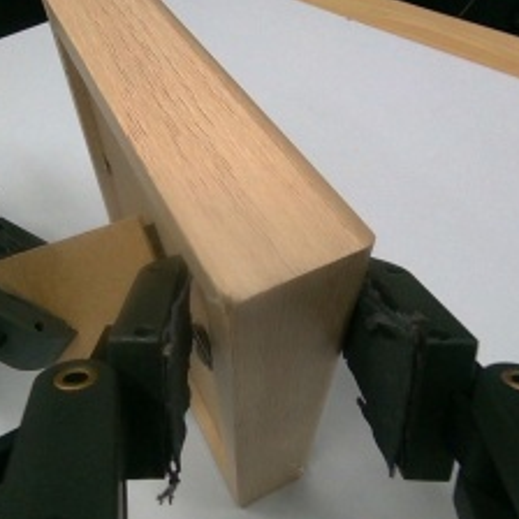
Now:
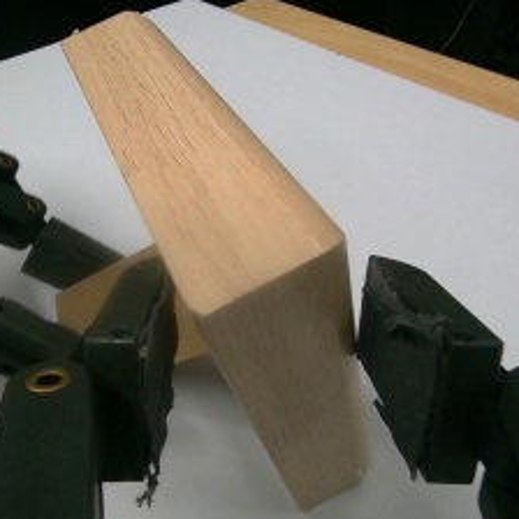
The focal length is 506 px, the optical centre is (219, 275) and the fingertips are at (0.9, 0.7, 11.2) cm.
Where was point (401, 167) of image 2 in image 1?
[408, 133]
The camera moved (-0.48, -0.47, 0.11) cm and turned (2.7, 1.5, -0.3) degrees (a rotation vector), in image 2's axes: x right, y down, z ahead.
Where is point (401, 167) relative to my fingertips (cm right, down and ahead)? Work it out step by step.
In image 1: (408, 133)
Lens distortion: small
Without the rotation = (408, 133) rotated by (-2.7, -1.5, 0.3) degrees = (392, 161)
Disparity in x = 392 − 401 = -9 px, too small to triangulate
Depth ≈ 29.8 cm
Right of the camera = (x − centre x) × depth ÷ focal length = (401 − 219) × 29.8 ÷ 506 = 10.7 cm
Down from the camera = (y − centre y) × depth ÷ focal length = (167 − 275) × 29.8 ÷ 506 = -6.4 cm
From the fingertips = (right, down, depth) − fingertips = (10.7, -6.4, 29.8) − (0.9, 0.7, 11.2) = (9.8, -7.1, 18.6) cm
Would closing now pinch that exact spot? no
